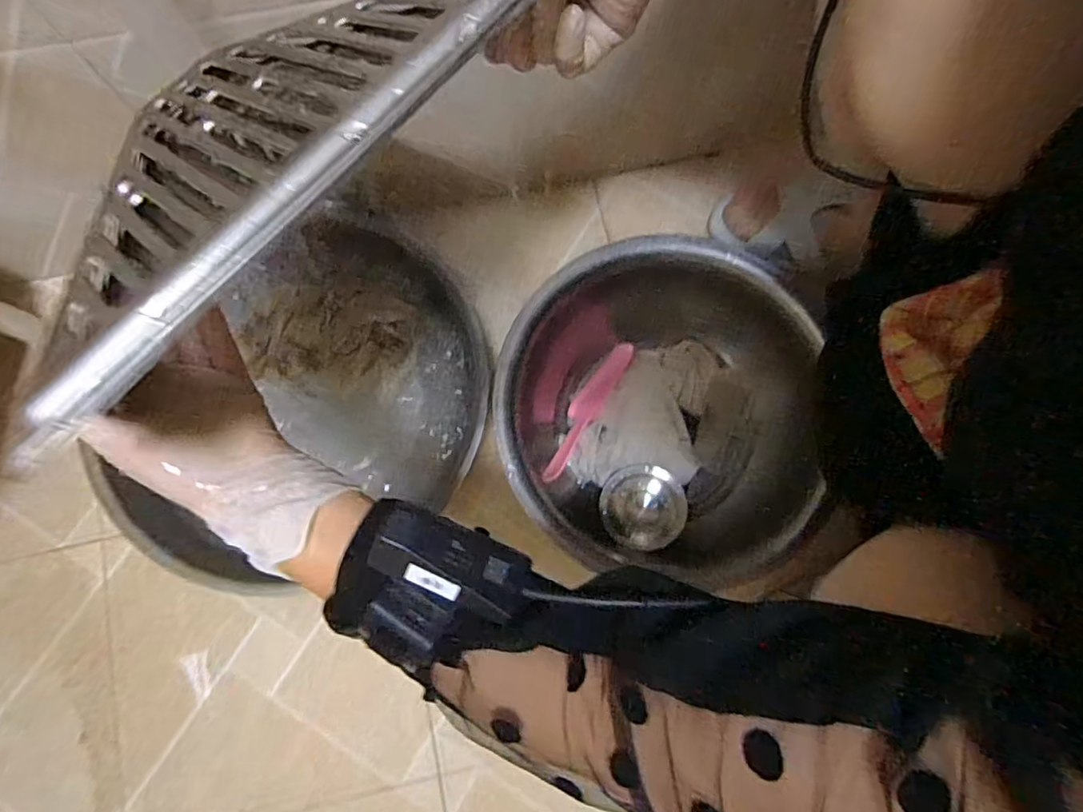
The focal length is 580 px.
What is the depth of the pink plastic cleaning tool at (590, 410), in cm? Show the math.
Edges: (627, 343), (541, 477)
Real size across the view ≈ 16.6 cm
Size in the image = sqrt((627 - 541)^2 + (477 - 343)^2) = 159 px
Depth = focal length * real size / size in the image = 580 * 16.6 / 159 = 60.6 cm
